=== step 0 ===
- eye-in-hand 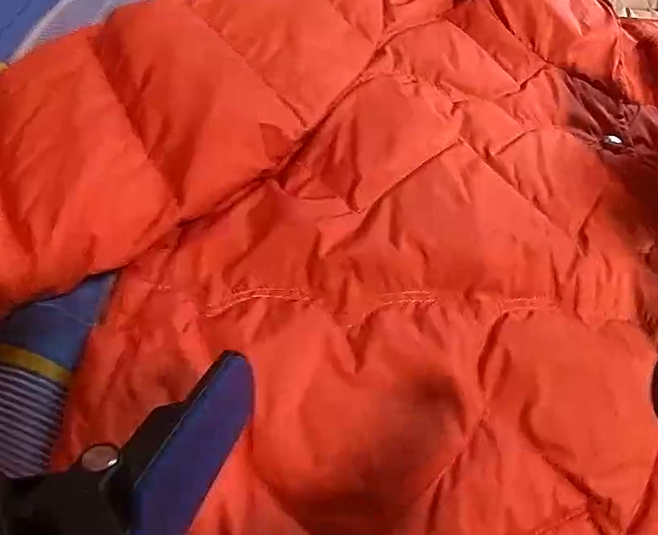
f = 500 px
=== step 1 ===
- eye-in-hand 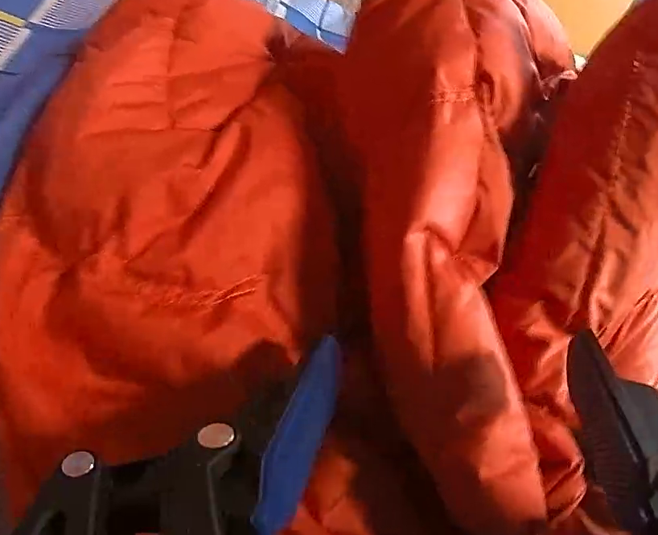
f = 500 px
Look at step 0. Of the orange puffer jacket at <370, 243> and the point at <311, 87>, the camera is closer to the orange puffer jacket at <370, 243>.
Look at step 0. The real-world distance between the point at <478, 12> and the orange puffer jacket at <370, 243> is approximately 0.216 m.
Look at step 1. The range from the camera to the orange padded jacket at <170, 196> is 0.136 m.
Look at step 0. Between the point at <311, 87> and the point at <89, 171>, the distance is 0.110 m.
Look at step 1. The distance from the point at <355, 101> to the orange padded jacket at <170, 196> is 0.062 m.
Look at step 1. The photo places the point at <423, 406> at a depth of 0.120 m.
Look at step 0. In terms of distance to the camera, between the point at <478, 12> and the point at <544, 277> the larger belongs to the point at <478, 12>.
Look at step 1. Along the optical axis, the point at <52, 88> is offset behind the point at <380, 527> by 0.084 m.
